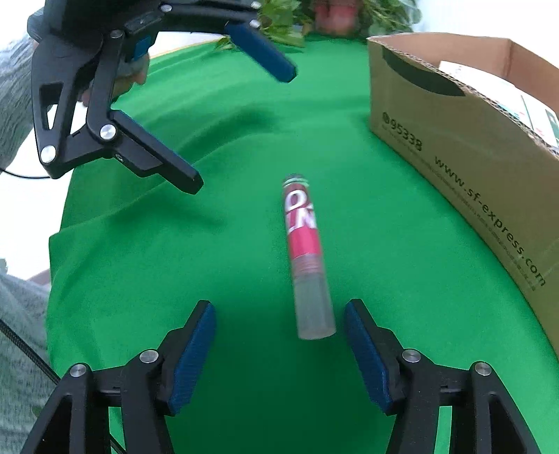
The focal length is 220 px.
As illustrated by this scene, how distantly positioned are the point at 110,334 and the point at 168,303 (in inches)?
2.09

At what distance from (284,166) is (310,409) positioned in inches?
6.63

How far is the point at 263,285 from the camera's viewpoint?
12.3 cm

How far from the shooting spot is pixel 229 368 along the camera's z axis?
0.097 meters

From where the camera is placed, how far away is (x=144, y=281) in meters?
0.121

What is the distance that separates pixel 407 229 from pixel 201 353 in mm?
154

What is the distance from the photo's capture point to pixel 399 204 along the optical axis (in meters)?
0.150

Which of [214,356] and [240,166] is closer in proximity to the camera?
[214,356]

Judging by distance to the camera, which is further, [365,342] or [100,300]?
[100,300]

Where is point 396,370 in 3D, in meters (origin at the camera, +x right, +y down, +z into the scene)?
(0.041, 0.047, 0.055)

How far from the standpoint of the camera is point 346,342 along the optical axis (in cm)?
10.5

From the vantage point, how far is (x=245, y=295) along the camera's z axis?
0.393 feet

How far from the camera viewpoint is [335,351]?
102 millimetres

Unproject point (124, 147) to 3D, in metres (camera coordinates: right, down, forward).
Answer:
(-0.082, -0.046, 0.087)

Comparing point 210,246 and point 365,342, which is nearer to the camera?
point 365,342

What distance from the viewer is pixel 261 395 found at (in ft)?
0.291

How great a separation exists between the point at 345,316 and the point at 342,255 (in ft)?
0.131
